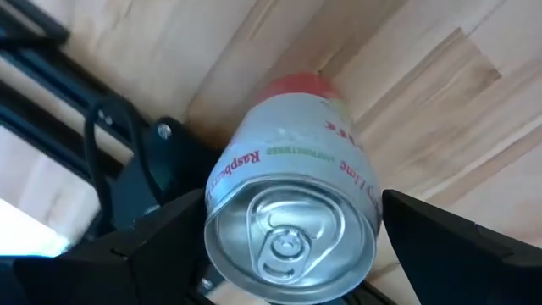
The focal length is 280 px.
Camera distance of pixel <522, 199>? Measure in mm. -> 203 mm.
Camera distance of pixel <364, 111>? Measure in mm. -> 188 mm.
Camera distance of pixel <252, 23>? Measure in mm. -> 171 mm.
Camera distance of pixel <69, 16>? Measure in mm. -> 183 mm.
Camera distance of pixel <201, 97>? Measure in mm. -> 198 mm.
